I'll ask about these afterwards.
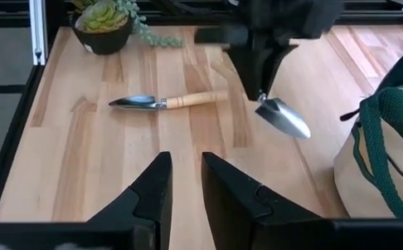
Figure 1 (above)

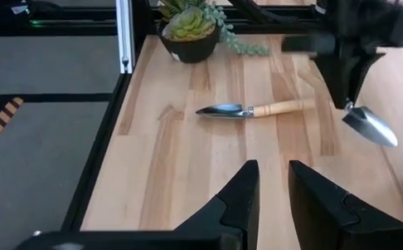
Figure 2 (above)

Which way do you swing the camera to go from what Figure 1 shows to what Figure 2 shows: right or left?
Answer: Left.
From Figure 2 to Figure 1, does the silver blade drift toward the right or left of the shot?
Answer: Left.
